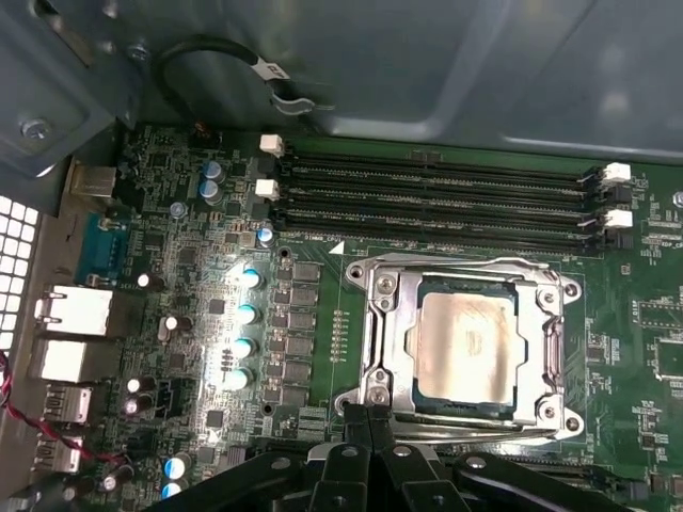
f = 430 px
Can you tell how far the point at x=390, y=341 is from the camera in inches? Answer in a sentence.
The point at x=390, y=341 sits 6.9 inches from the camera.
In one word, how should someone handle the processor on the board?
Gently
depth of pixel x=281, y=419
[inches] Answer in a sentence.
Pixel x=281, y=419 lies at roughly 6.9 inches from the camera.
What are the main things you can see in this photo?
Green circuit board, processor, memory slots, cables, metal case, black gripper
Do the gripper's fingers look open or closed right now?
Closed
Give me the depth of pixel x=411, y=389. [inches] Answer in a sentence.
In this image, the depth of pixel x=411, y=389 is roughly 6.7 inches.
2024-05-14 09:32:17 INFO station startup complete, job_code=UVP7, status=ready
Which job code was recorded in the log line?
UVP7
Next: pixel x=27, y=331 or pixel x=475, y=22, which is closer to the camera? Answer in a sentence.
Of pixel x=27, y=331 and pixel x=475, y=22, the one in front from the camera's view is pixel x=475, y=22.
